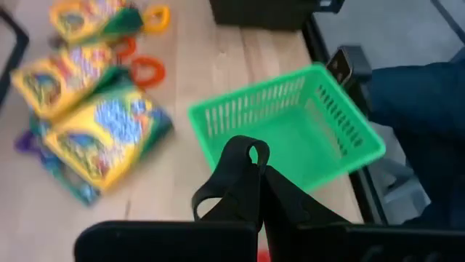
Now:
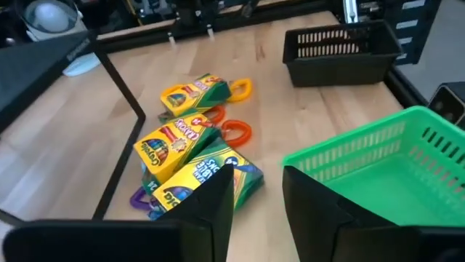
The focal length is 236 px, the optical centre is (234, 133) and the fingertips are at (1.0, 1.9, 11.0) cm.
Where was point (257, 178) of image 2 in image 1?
[164, 126]
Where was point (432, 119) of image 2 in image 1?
[324, 79]
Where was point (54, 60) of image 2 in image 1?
out of view
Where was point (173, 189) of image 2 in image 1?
[70, 137]
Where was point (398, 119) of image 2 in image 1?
[299, 76]
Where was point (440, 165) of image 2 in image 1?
[325, 118]
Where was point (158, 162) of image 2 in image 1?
[49, 104]
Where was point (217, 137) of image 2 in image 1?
[122, 78]
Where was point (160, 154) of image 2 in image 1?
[51, 94]
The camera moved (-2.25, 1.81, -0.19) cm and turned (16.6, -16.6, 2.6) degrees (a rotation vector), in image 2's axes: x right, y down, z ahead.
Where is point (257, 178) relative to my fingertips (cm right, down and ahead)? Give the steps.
Match in image 1: (164, 126)
Lens distortion: small
Without the rotation = (164, 126) rotated by (-16.6, 16.6, -2.6) degrees = (235, 197)
Shift in x = 235 − 257 = -22 px
Pixels from centre = 235 − 234 = 1 px
Depth = (focal length × move right − pixels from centre × move ahead) / shift = (236 × (-2.25) − 1 × (-0.19)) / (-22) = (-531 − (-0.19)) / (-22) = -530.81 / (-22) = 24.1 cm
Right of the camera = (x − centre x) × depth / focal length = (257 − 234) × 24.1 / 236 = 2.3 cm
Down from the camera = (y − centre y) × depth / focal length = (178 − 133) × 24.1 / 236 = 4.6 cm
Offset = (right, down, depth) − fingertips = (2.3, 4.6, 24.1) − (1.0, 1.9, 11.0) = (1.3, 2.7, 13.1) cm
Between the fingers? no
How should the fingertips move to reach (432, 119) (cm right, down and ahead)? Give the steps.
Match in image 1: (324, 79)
Lens distortion: small, but the point shifts too little to triangulate reliably
Depth by eye ≈ 21.8 cm
Right of the camera ≈ 18.6 cm
Down from the camera ≈ -1.3 cm
Offset = (right, down, depth) − fingertips = (18.6, -1.3, 21.8) − (1.0, 1.9, 11.0) = (17.6, -3.2, 10.8) cm
Between the fingers? no
